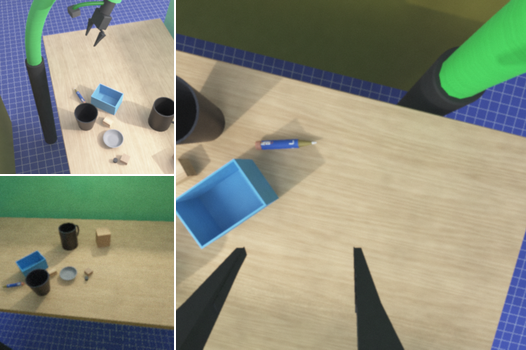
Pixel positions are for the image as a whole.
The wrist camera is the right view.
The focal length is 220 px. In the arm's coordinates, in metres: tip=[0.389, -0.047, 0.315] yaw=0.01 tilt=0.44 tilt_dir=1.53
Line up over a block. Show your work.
Block: pixel (178, 172)
Where the gripper would land: (327, 193)
Offset right in the image: about -0.231 m
Offset up in the image: about 0.040 m
Image right, in the arm's axes = (cos(yaw), sin(yaw)) = (cos(0.01), sin(0.01)) = (1.000, 0.010)
Image up, in the arm's axes = (-sin(yaw), cos(yaw)) = (-0.010, 1.000)
Move = offset right * image right + offset up * image up = -0.231 * (1.000, 0.010) + 0.040 * (-0.010, 1.000) = (-0.231, 0.038) m
Target = tip + move = (0.389, -0.047) + (-0.231, 0.038) = (0.158, -0.009) m
Distance to move = sqrt((-0.231)^2 + 0.038^2) = 0.234 m
Lined up before moving (within 0.02 m)? 0.234 >= 0.02, so no
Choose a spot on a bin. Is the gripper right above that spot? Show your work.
Bin: pixel (223, 200)
Where the gripper would land: (327, 193)
Offset right in the image: about -0.174 m
Offset up in the image: about -0.009 m
Image right, in the arm's axes = (cos(yaw), sin(yaw)) = (cos(0.01), sin(0.01)) = (1.000, 0.010)
Image up, in the arm's axes = (-sin(yaw), cos(yaw)) = (-0.010, 1.000)
Move = offset right * image right + offset up * image up = -0.174 * (1.000, 0.010) + (-0.009) * (-0.010, 1.000) = (-0.174, -0.011) m
Target = tip + move = (0.389, -0.047) + (-0.174, -0.011) = (0.215, -0.058) m
Distance to move = sqrt((-0.174)^2 + (-0.011)^2) = 0.174 m
Lined up (within 0.02 m)? 0.174 >= 0.02, so no
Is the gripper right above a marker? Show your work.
Marker: pixel (281, 144)
Where the gripper would land: (327, 193)
Offset right in the image: about -0.071 m
Offset up in the image: about 0.082 m
Image right, in the arm's axes = (cos(yaw), sin(yaw)) = (cos(0.01), sin(0.01)) = (1.000, 0.010)
Image up, in the arm's axes = (-sin(yaw), cos(yaw)) = (-0.010, 1.000)
Move = offset right * image right + offset up * image up = -0.071 * (1.000, 0.010) + 0.082 * (-0.010, 1.000) = (-0.072, 0.081) m
Target = tip + move = (0.389, -0.047) + (-0.072, 0.081) = (0.317, 0.034) m
Distance to move = sqrt((-0.072)^2 + 0.081^2) = 0.108 m
Lined up (within 0.02 m)? 0.108 >= 0.02, so no
